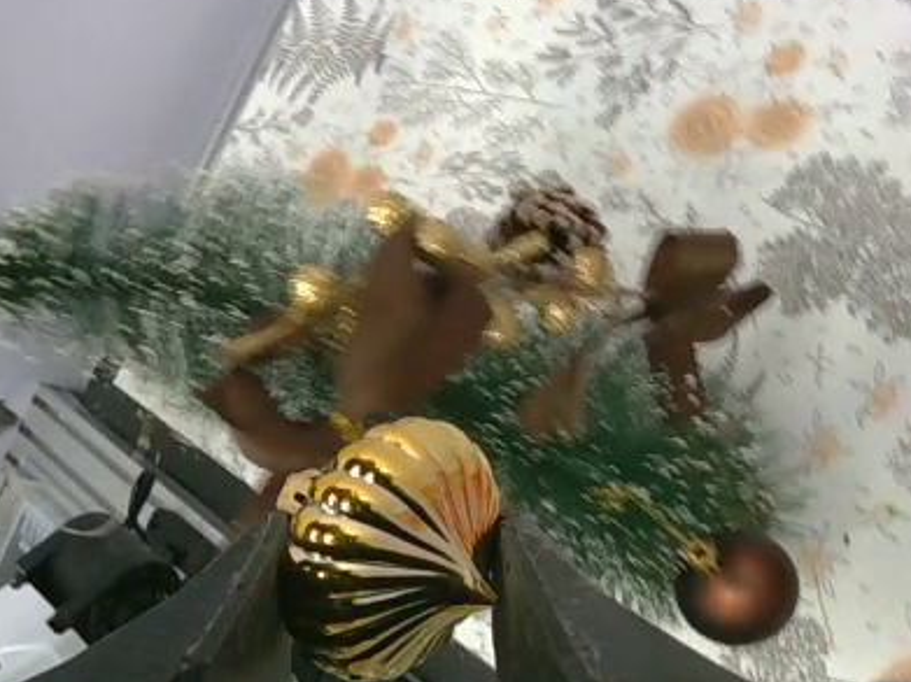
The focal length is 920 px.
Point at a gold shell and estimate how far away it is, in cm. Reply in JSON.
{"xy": [392, 522], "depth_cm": 13.5}
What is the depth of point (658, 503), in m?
0.335
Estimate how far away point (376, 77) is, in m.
0.677
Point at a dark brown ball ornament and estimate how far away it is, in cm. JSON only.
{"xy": [739, 604], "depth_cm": 34.7}
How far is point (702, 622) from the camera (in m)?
0.358
